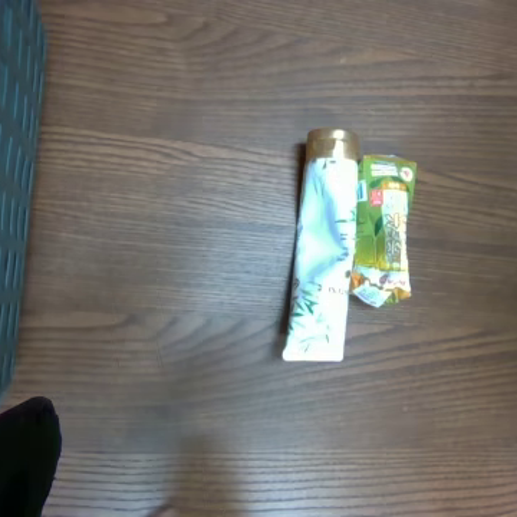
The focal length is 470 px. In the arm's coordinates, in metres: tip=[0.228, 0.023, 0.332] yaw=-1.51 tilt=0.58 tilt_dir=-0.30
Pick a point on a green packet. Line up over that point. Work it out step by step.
Green packet: at (388, 171)
Where the gripper would land: (210, 327)
Offset right in the picture: about 0.155 m
Offset up in the picture: about 0.146 m
Picture right, in the arm's axes = (cos(yaw), sin(yaw)) = (cos(-1.51), sin(-1.51)) = (0.061, -0.998)
Picture up, in the arm's axes = (-sin(yaw), cos(yaw)) = (0.998, 0.061)
Move = offset right * picture right + offset up * picture up = 0.155 * (0.061, -0.998) + 0.146 * (0.998, 0.061) = (0.155, -0.146) m
Target = tip + move = (0.228, 0.023) + (0.155, -0.146) = (0.383, -0.123) m
Length of the move = sqrt(0.155^2 + (-0.146)^2) = 0.213 m
Already lined up (within 0.02 m)? 0.213 >= 0.02, so no
